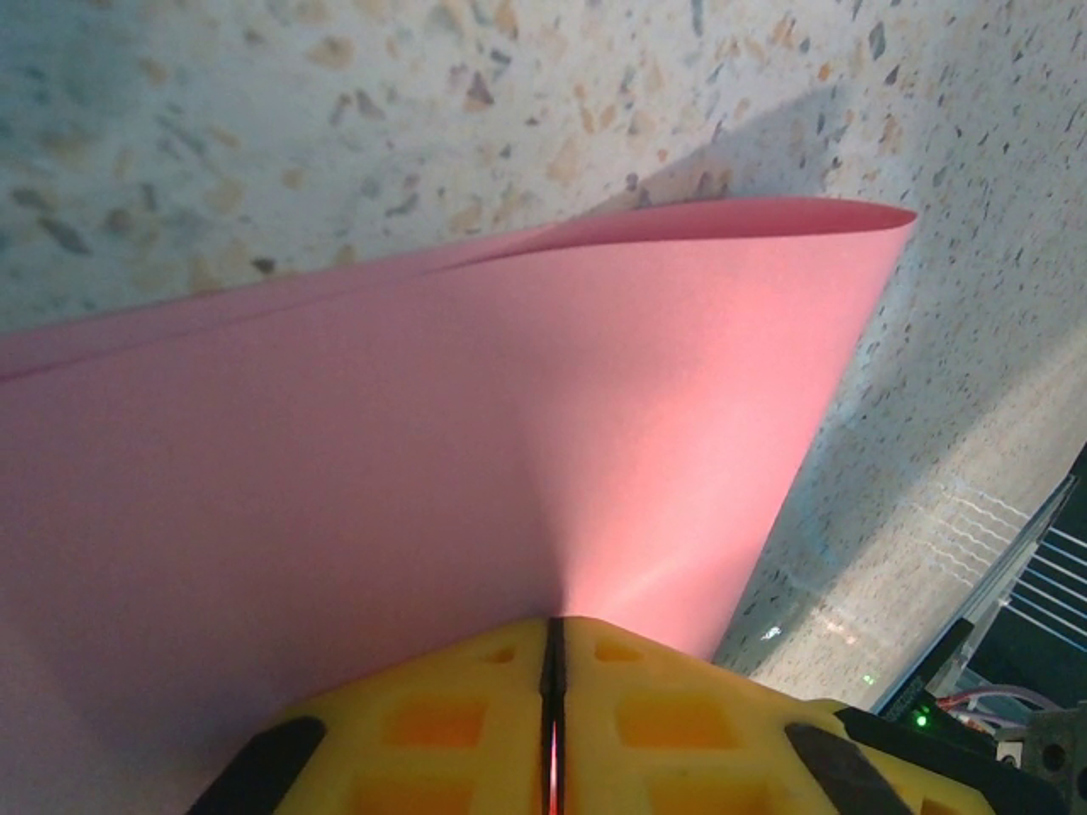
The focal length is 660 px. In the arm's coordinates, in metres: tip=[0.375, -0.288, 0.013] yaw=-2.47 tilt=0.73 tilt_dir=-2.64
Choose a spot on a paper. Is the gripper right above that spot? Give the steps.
Paper: pixel (284, 488)
Where the gripper would land: (548, 645)
Gap right in the picture ≈ -0.028 m
Gap up in the picture ≈ 0.045 m
Picture right, in the arm's axes = (cos(yaw), sin(yaw)) = (cos(-2.47), sin(-2.47)) = (-0.783, -0.622)
Picture up, in the arm's axes = (-sin(yaw), cos(yaw)) = (0.622, -0.783)
Move = gap right × picture right + gap up × picture up = -0.028 × (-0.783, -0.622) + 0.045 × (0.622, -0.783) = (0.050, -0.018) m
New position = tip + move = (0.375, -0.288) + (0.050, -0.018) = (0.425, -0.306) m
Distance to move = √(0.050² + (-0.018)²) = 0.053 m
Lined up (within 0.02 m)? 0.053 ≥ 0.02, so no
